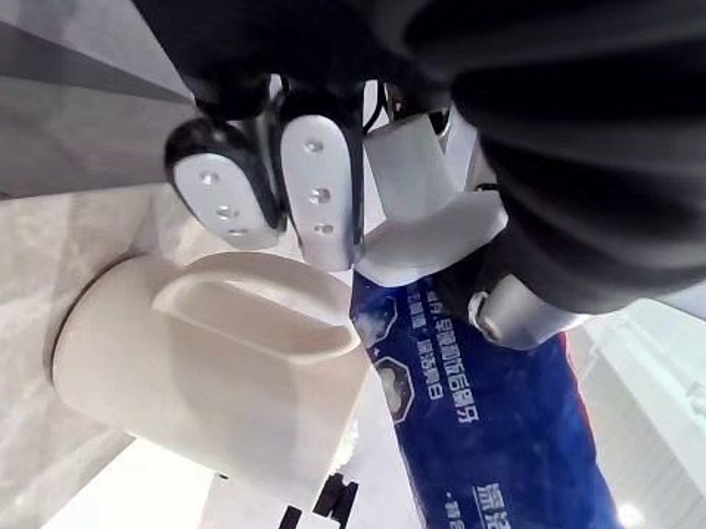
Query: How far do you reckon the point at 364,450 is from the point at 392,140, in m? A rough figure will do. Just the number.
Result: 0.61
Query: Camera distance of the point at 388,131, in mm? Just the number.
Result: 106
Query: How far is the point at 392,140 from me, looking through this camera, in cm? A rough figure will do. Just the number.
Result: 11
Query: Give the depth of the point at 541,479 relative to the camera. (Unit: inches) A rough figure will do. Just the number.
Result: 3
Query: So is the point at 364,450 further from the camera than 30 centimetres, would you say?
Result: yes
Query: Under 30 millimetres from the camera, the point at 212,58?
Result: no
